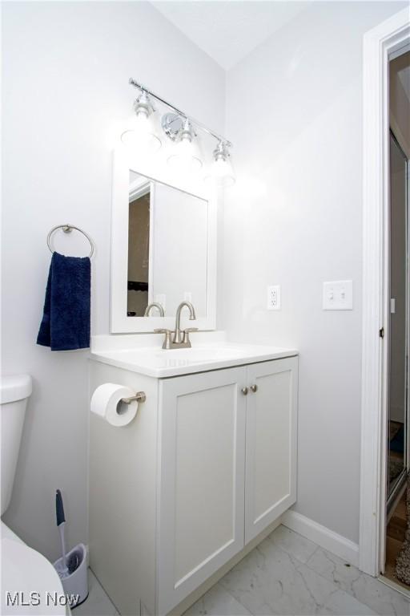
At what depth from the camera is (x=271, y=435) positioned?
49.6 inches

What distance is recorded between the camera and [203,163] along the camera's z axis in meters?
1.70

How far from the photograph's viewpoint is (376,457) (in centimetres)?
115

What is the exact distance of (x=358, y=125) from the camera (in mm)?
1243

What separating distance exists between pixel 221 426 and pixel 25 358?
74cm

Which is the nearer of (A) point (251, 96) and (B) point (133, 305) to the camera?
(B) point (133, 305)

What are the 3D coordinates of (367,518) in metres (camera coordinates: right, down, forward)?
(0.64, 0.83, 1.16)

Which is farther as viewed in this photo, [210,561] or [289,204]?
[289,204]

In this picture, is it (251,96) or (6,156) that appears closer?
(6,156)

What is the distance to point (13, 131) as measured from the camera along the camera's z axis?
1.03 meters

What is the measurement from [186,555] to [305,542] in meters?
0.70

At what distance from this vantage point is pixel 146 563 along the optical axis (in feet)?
2.88

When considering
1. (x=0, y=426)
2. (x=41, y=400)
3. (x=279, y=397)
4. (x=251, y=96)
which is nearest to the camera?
(x=0, y=426)

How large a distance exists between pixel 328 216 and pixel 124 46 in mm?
1201

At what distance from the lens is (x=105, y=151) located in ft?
4.15

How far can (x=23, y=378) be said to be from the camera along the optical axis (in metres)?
1.00

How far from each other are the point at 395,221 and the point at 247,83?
1192 millimetres

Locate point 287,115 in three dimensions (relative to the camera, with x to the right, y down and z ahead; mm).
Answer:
(416, -977, 1495)

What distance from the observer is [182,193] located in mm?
1585

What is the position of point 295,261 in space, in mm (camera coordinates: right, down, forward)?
(444, -225, 1438)

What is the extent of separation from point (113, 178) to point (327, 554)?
185 cm

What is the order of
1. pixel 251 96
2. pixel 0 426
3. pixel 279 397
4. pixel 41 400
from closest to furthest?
pixel 0 426
pixel 41 400
pixel 279 397
pixel 251 96

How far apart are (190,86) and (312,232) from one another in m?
1.07
